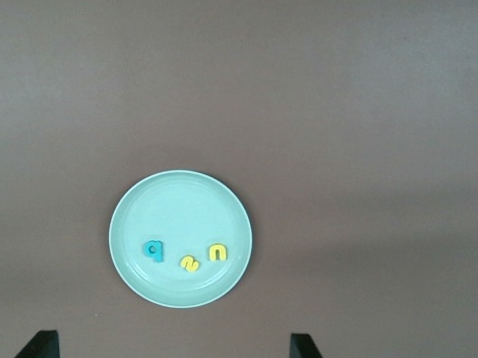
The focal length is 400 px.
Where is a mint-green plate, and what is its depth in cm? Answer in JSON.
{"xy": [184, 210], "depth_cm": 55.4}
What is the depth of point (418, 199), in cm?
54.3
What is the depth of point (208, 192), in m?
0.546
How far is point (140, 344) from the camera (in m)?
0.601
